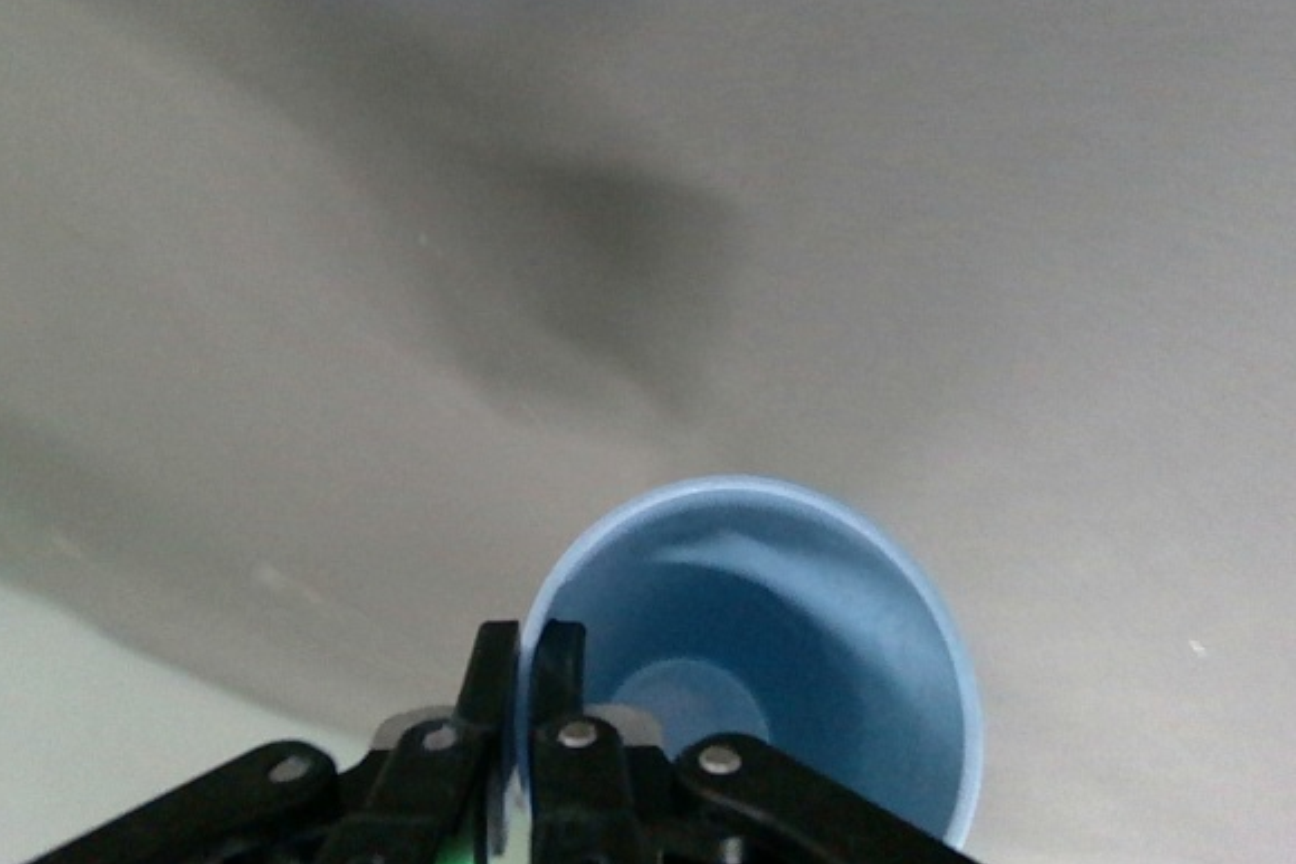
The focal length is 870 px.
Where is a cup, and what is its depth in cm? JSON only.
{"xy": [742, 606], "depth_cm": 19.1}
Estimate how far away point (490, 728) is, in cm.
12.7
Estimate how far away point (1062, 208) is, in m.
0.18
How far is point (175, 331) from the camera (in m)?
0.29
